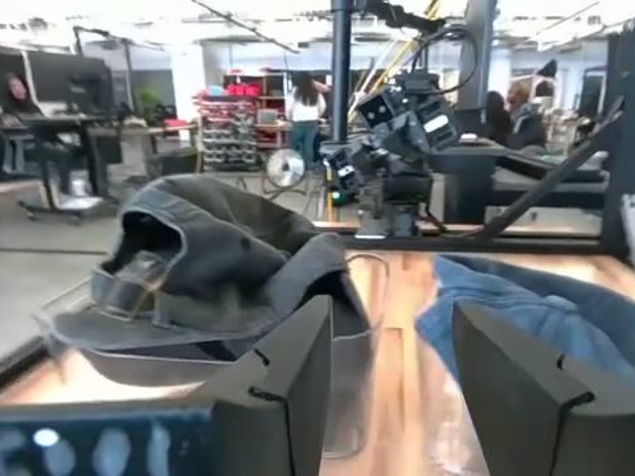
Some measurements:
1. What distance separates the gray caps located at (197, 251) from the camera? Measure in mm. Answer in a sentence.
The depth is 252 mm.
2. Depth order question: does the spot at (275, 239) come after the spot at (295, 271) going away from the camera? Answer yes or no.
yes
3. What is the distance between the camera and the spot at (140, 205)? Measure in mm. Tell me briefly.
Somewhere near 259 mm.
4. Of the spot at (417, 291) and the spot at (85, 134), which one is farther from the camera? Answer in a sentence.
The spot at (85, 134) sits farther back.
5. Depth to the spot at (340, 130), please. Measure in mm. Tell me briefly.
Roughly 1052 mm.
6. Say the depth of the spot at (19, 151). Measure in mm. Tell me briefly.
Maybe 3282 mm.
